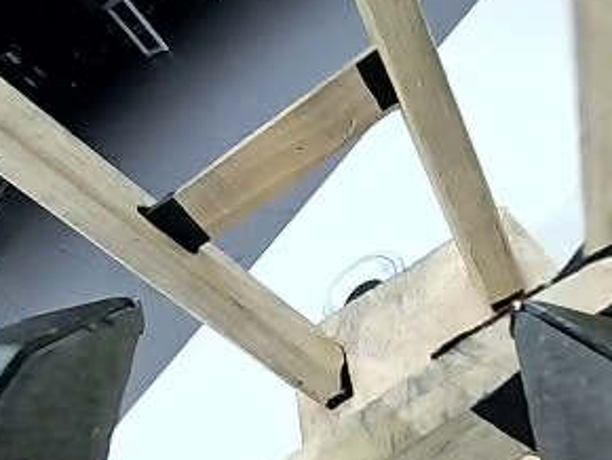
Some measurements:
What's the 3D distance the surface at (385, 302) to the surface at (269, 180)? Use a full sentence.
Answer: Between the surface at (385, 302) and the surface at (269, 180), the distance is 4.1 inches.
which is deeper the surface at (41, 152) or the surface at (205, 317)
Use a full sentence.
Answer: In terms of distance to the camera, between the surface at (41, 152) and the surface at (205, 317) the larger belongs to the surface at (205, 317).
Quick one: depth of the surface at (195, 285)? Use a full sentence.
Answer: Looking through the camera, the surface at (195, 285) is about 10.9 inches away.
